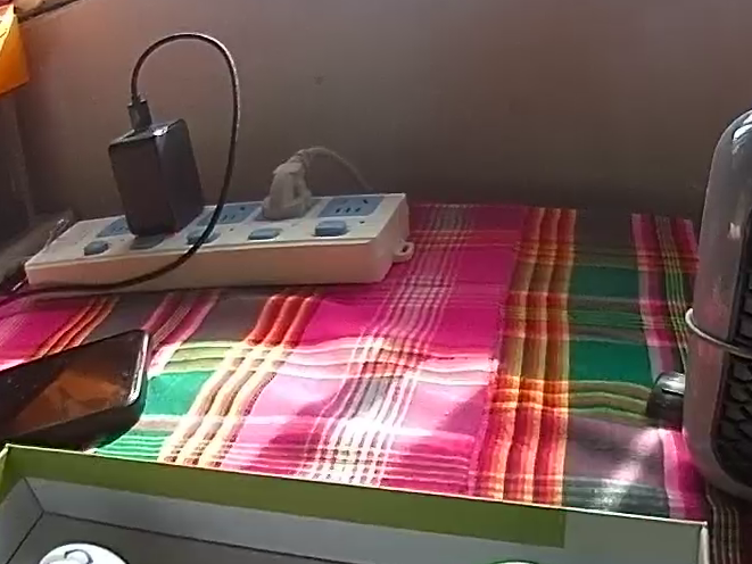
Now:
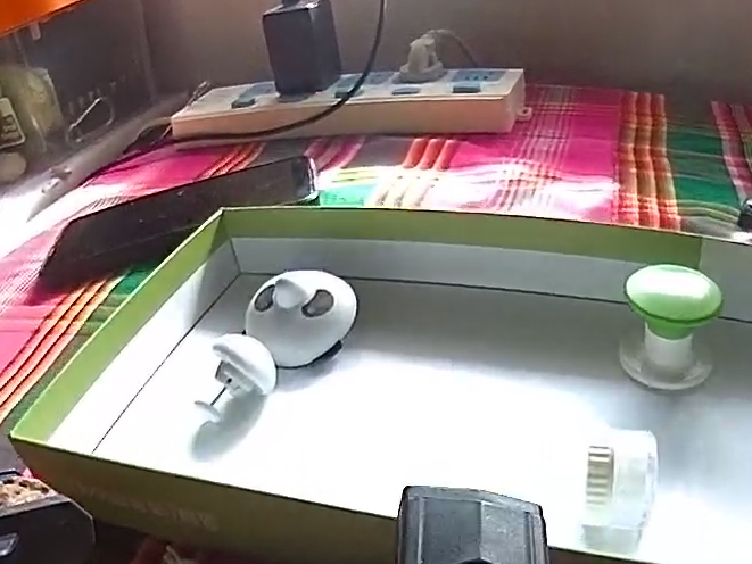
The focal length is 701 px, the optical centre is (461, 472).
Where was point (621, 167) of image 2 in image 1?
[507, 332]
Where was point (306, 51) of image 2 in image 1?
[157, 187]
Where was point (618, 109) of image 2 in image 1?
[517, 236]
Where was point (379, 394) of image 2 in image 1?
out of view
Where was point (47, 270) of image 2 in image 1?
out of view
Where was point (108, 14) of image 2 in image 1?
out of view
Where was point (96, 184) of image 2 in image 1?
out of view
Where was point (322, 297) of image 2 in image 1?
out of view
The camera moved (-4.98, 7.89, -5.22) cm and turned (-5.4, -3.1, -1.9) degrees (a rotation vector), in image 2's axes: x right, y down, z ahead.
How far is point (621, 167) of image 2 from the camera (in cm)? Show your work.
Same point in image 1: (507, 332)
Lens distortion: too large to triangulate
Depth by eye ≈ 36.2 cm
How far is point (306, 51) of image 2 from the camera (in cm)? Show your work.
Same point in image 1: (157, 187)
Lens distortion: too large to triangulate
Depth by eye ≈ 40.9 cm
